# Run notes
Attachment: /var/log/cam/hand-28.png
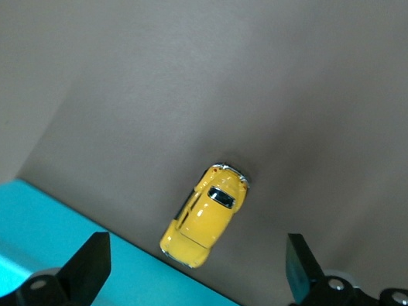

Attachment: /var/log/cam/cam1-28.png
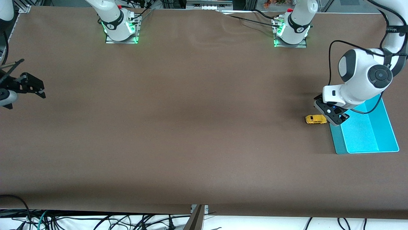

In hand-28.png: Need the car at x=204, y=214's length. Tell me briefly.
10.4 cm, roughly.
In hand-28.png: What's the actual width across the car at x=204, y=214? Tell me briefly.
Just about 4.4 cm.
